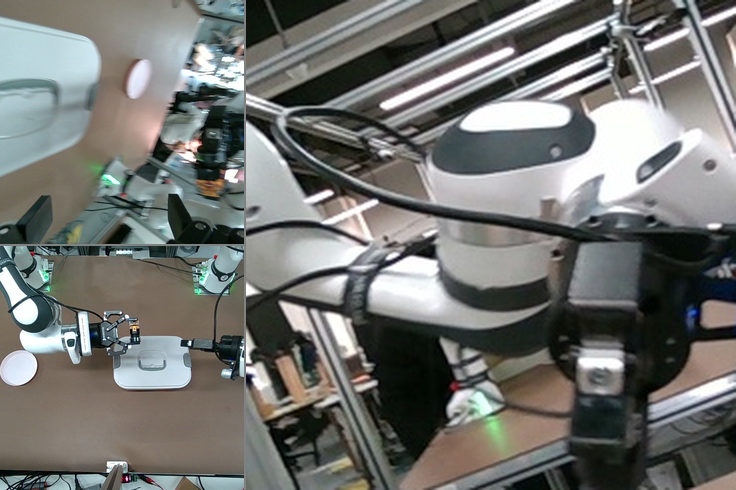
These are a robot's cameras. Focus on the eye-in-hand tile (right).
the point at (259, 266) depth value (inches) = 20.9
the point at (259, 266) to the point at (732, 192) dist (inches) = 12.3
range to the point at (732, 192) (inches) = 16.5
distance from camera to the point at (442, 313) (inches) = 20.3
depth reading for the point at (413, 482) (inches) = 82.7
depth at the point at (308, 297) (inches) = 21.1
